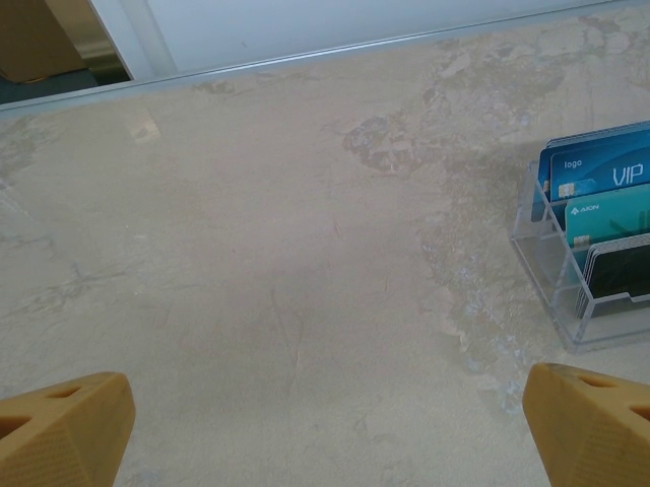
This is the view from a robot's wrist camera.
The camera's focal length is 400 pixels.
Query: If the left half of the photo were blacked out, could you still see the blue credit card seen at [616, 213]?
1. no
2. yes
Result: 2. yes
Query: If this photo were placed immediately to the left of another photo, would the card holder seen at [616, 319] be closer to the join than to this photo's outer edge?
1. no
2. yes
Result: 2. yes
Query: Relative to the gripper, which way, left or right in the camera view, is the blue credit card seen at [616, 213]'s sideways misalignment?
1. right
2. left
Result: 1. right
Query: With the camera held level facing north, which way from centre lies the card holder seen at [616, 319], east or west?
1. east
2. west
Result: 1. east
